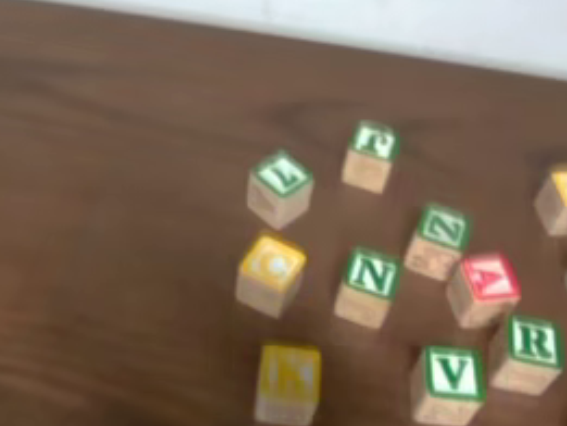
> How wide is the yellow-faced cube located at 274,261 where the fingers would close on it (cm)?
Maybe 3.6 cm.
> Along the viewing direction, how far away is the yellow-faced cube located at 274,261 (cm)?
The camera is 40.3 cm from the yellow-faced cube located at 274,261.
